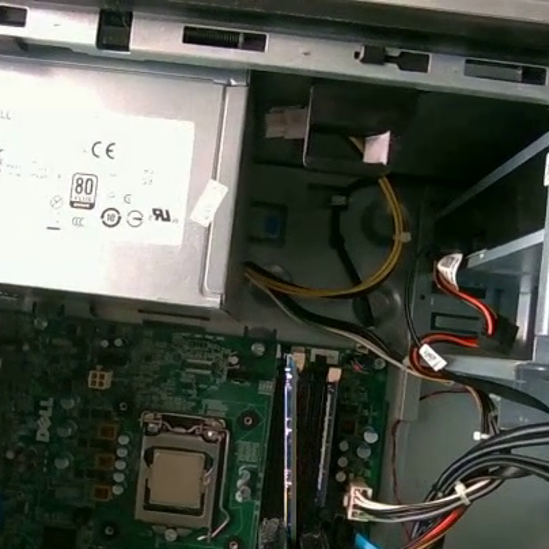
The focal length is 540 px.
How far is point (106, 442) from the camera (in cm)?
32.1
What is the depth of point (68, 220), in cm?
18.2
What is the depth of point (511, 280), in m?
0.29
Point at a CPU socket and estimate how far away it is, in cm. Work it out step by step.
Pixel: (184, 454)
Edges: (177, 528), (186, 417)
Span in the image = sqrt((186 - 177)**2 + (528 - 417)**2) = 111 px
Actual span ~ 6.5 cm
Depth = focal length * actual span / span in the image = 540 * 6.5 / 111 = 31.6 cm
